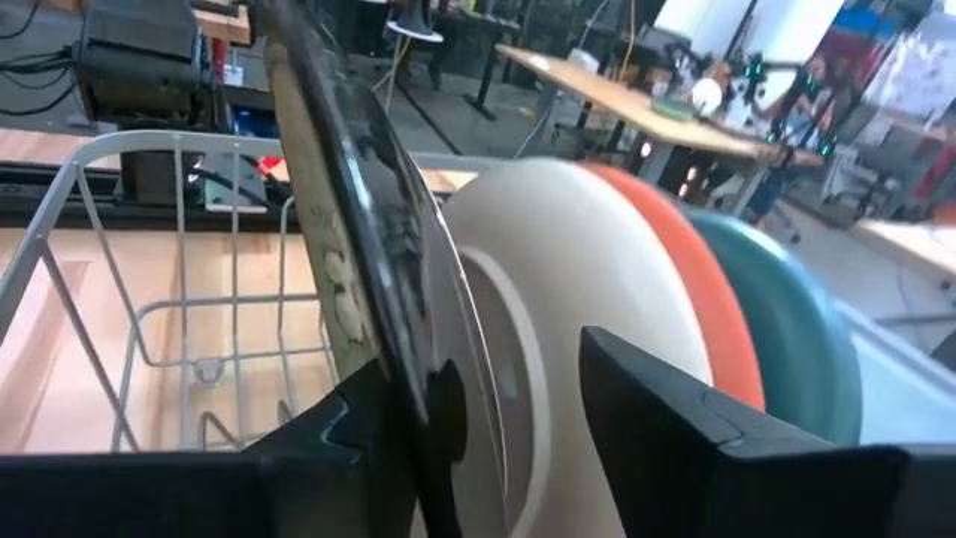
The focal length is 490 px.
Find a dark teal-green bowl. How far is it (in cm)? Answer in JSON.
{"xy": [784, 351], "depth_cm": 19.6}
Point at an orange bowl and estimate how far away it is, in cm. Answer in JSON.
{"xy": [695, 284], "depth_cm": 14.8}
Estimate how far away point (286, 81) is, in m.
0.085
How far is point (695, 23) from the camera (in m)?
3.803
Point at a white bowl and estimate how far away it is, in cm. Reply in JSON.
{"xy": [575, 284], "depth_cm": 15.4}
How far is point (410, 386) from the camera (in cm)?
7.6
